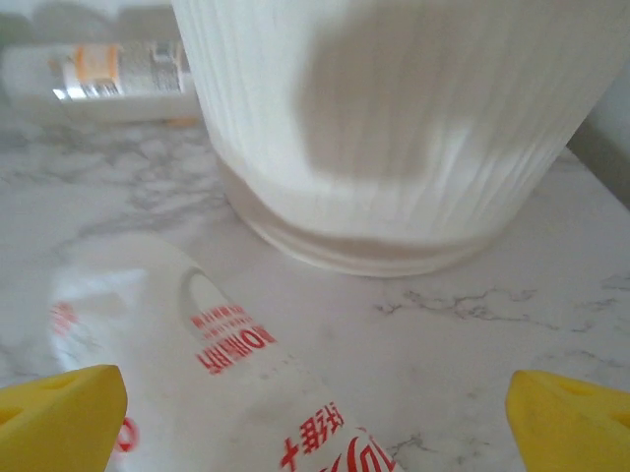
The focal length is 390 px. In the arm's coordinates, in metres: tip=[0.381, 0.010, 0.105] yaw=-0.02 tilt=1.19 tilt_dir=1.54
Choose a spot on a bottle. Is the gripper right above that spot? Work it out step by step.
Bottle: pixel (60, 84)
Spot straight below the gripper: (314, 450)
Error right in the picture ≈ -0.191 m
Error up in the picture ≈ 0.239 m
Picture right, in the arm's axes = (cos(yaw), sin(yaw)) = (cos(-0.02), sin(-0.02)) = (1.000, -0.020)
Picture up, in the arm's axes = (-sin(yaw), cos(yaw)) = (0.020, 1.000)
Move = error right · picture right + error up · picture up = -0.191 · (1.000, -0.020) + 0.239 · (0.020, 1.000) = (-0.186, 0.243) m
Goal = tip + move = (0.381, 0.010) + (-0.186, 0.243) = (0.195, 0.253) m
Length of the move = √((-0.186)² + 0.243²) = 0.306 m
Lined up (within 0.02 m)? 0.306 ≥ 0.02, so no
